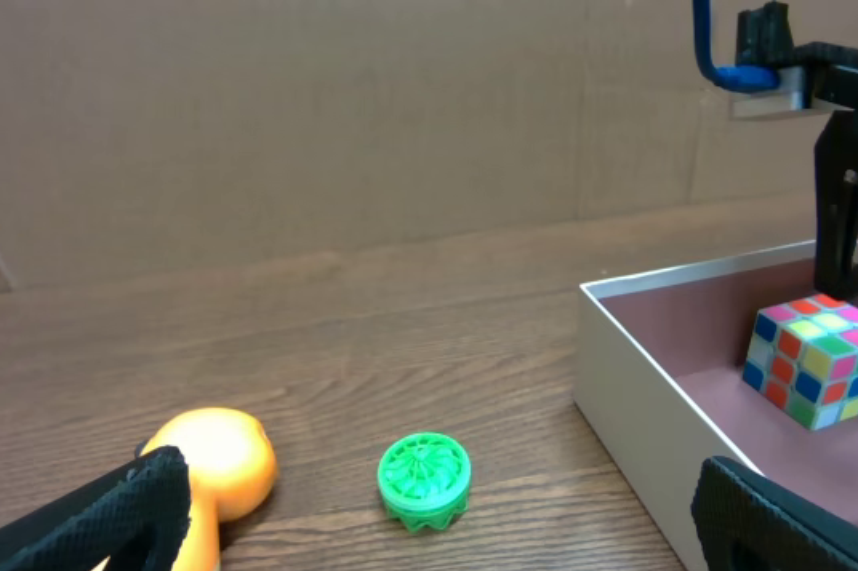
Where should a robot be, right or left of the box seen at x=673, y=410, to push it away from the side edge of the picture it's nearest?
Right.

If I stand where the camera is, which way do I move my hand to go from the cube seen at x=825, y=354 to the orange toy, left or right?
Left.

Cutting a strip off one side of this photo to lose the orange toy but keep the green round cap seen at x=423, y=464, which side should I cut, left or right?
Left.

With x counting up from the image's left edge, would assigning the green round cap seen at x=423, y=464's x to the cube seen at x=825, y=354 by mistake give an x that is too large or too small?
Too small.

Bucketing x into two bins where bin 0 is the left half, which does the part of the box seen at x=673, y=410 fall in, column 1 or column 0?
Column 1.

